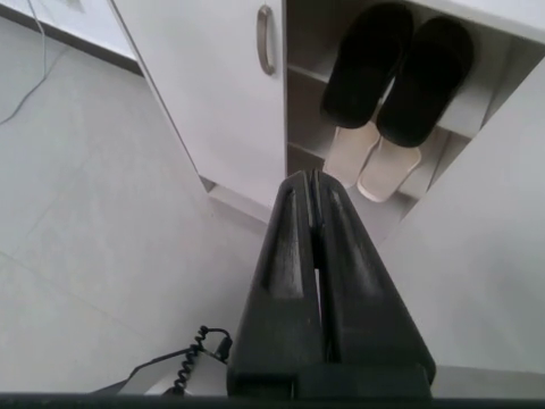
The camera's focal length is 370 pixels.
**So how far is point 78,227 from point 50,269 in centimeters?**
Roughly 12.7 centimetres

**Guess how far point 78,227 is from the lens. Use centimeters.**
Roughly 100.6 centimetres

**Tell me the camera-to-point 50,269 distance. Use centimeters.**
Roughly 98.2 centimetres

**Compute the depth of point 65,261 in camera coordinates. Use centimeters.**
Roughly 98.3 centimetres

